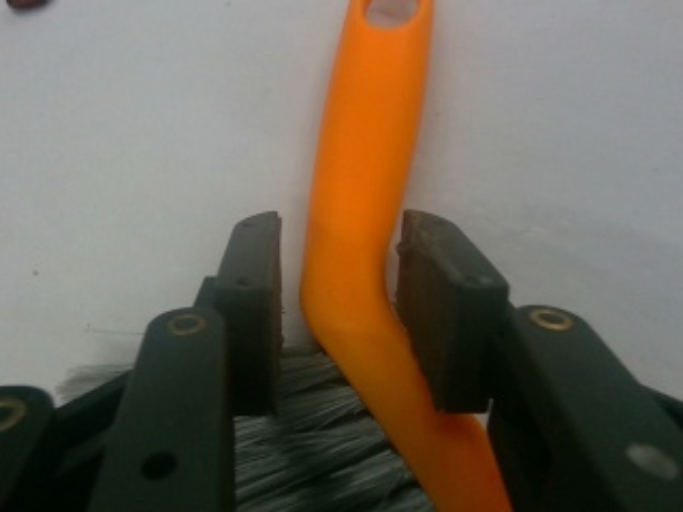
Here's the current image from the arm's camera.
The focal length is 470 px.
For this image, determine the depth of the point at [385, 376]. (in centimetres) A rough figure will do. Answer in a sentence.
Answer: The point at [385, 376] appears at a camera distance of 9 cm.
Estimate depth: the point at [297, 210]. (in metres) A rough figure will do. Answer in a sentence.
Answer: Looking through the camera, the point at [297, 210] is about 0.12 m away.
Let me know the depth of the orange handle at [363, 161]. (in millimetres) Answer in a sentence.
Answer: The orange handle at [363, 161] is at a depth of 99 mm.
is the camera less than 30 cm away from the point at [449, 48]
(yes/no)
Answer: Yes
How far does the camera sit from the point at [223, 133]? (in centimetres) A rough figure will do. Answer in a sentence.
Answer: The range from the camera to the point at [223, 133] is 13 cm.
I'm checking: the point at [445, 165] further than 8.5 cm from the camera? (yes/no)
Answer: Yes
